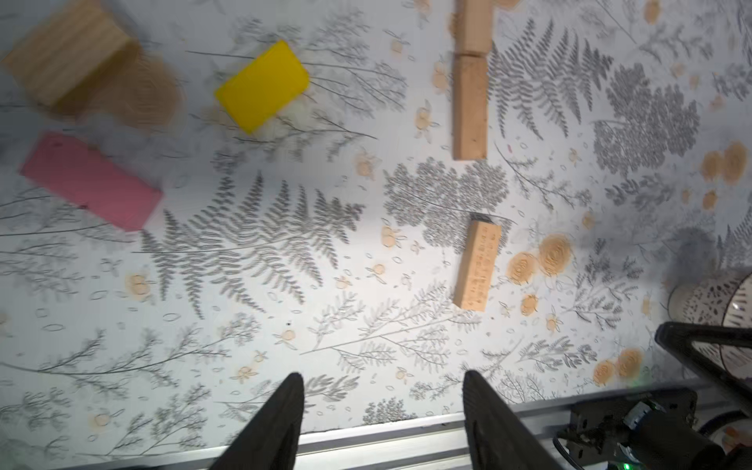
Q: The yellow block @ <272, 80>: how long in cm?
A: 5.7 centimeters
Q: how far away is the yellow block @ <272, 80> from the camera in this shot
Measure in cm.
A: 17.8 centimeters
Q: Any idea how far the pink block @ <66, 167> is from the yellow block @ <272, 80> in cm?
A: 12.9 centimeters
